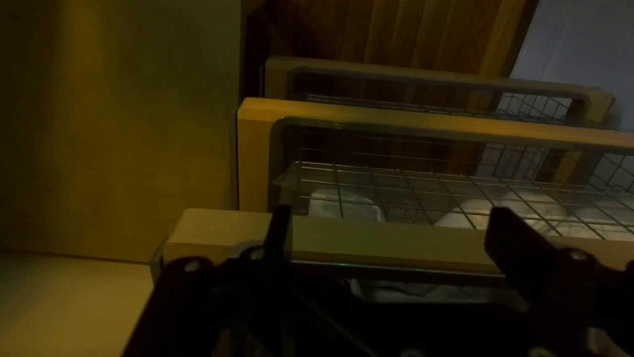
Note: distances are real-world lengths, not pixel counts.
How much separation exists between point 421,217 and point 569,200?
5.99 inches

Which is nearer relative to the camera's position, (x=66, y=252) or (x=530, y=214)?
(x=530, y=214)

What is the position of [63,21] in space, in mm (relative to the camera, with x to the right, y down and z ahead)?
(-379, -235, 540)

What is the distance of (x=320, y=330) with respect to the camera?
3.28 inches

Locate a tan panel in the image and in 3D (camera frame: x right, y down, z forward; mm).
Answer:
(124, 124), at (-332, -94, 623)

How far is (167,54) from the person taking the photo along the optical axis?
564 mm

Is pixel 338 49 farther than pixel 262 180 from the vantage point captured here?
Yes

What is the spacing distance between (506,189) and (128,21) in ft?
1.839

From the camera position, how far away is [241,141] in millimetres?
409

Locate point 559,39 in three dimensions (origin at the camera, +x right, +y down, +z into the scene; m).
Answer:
(0.499, -0.291, 0.753)

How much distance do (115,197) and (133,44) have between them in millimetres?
295

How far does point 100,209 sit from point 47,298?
181mm

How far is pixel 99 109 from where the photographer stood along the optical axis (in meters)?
0.610

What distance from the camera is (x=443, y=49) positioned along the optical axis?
882 mm

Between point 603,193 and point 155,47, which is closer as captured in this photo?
point 603,193

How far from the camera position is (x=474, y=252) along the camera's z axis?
0.220m

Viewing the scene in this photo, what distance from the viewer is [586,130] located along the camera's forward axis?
437 mm

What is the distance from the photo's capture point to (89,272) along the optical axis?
0.733 meters
